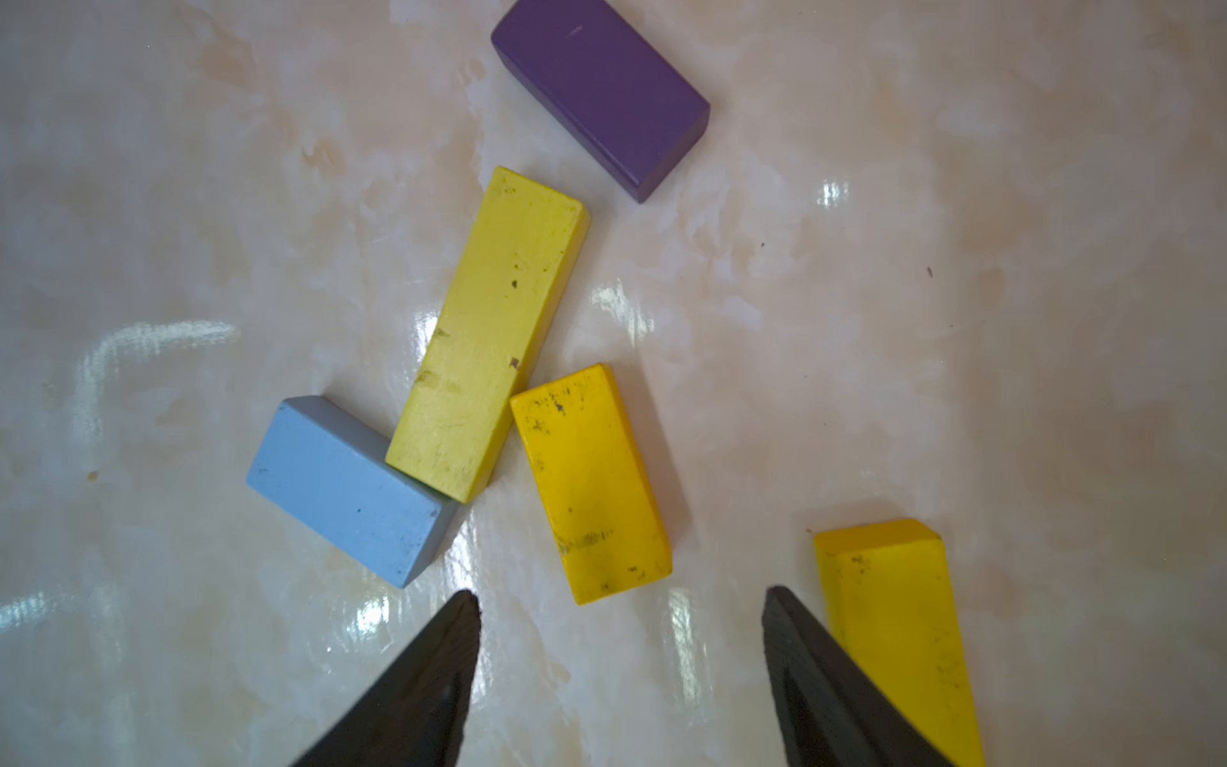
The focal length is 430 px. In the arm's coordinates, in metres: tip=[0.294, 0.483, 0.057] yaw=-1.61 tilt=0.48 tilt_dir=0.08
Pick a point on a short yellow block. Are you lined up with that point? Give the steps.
Short yellow block: pixel (592, 486)
Spot straight below the gripper: (621, 562)
Gap right in the picture: about -0.009 m
Gap up in the picture: about 0.021 m
Picture right, in the arm's axes = (cos(yaw), sin(yaw)) = (cos(-1.61), sin(-1.61)) = (-0.039, -0.999)
Picture up, in the arm's axes = (-sin(yaw), cos(yaw)) = (0.999, -0.039)
Move = gap right * picture right + gap up * picture up = -0.009 * (-0.039, -0.999) + 0.021 * (0.999, -0.039) = (0.021, 0.008) m
Goal = tip + move = (0.294, 0.483) + (0.021, 0.008) = (0.315, 0.491) m
Distance to move = sqrt(0.021^2 + 0.008^2) = 0.022 m
Lined up (within 0.02 m)? 0.022 >= 0.02, so no
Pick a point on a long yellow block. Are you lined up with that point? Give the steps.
Long yellow block: pixel (488, 325)
Spot straight below the gripper: (621, 562)
Gap right in the picture: about -0.041 m
Gap up in the picture: about 0.064 m
Picture right, in the arm's axes = (cos(yaw), sin(yaw)) = (cos(-1.61), sin(-1.61)) = (-0.039, -0.999)
Picture up, in the arm's axes = (-sin(yaw), cos(yaw)) = (0.999, -0.039)
Move = gap right * picture right + gap up * picture up = -0.041 * (-0.039, -0.999) + 0.064 * (0.999, -0.039) = (0.066, 0.038) m
Goal = tip + move = (0.294, 0.483) + (0.066, 0.038) = (0.360, 0.521) m
Distance to move = sqrt(0.066^2 + 0.038^2) = 0.076 m
Lined up (within 0.02 m)? 0.076 >= 0.02, so no
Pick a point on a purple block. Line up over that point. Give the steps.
Purple block: pixel (601, 93)
Spot straight below the gripper: (621, 562)
Gap right in the picture: about -0.006 m
Gap up in the picture: about 0.127 m
Picture right, in the arm's axes = (cos(yaw), sin(yaw)) = (cos(-1.61), sin(-1.61)) = (-0.039, -0.999)
Picture up, in the arm's axes = (-sin(yaw), cos(yaw)) = (0.999, -0.039)
Move = gap right * picture right + gap up * picture up = -0.006 * (-0.039, -0.999) + 0.127 * (0.999, -0.039) = (0.127, 0.001) m
Goal = tip + move = (0.294, 0.483) + (0.127, 0.001) = (0.421, 0.484) m
Distance to move = sqrt(0.127^2 + 0.001^2) = 0.127 m
Lined up before the move (within 0.02 m)? 0.127 >= 0.02, so no
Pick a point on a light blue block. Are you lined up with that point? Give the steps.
Light blue block: pixel (346, 489)
Spot straight below the gripper: (621, 562)
Gap right in the picture: about -0.087 m
Gap up in the picture: about 0.017 m
Picture right, in the arm's axes = (cos(yaw), sin(yaw)) = (cos(-1.61), sin(-1.61)) = (-0.039, -0.999)
Picture up, in the arm's axes = (-sin(yaw), cos(yaw)) = (0.999, -0.039)
Move = gap right * picture right + gap up * picture up = -0.087 * (-0.039, -0.999) + 0.017 * (0.999, -0.039) = (0.020, 0.086) m
Goal = tip + move = (0.294, 0.483) + (0.020, 0.086) = (0.314, 0.569) m
Distance to move = sqrt(0.020^2 + 0.086^2) = 0.088 m
Lined up (within 0.02 m)? 0.088 >= 0.02, so no
